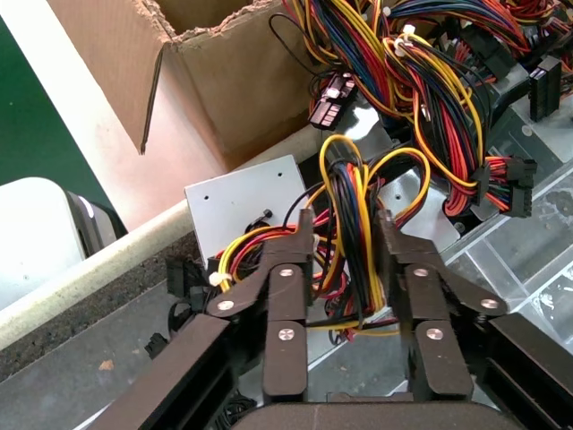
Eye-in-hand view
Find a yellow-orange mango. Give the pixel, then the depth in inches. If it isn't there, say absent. absent
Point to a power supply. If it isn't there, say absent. [238, 202]
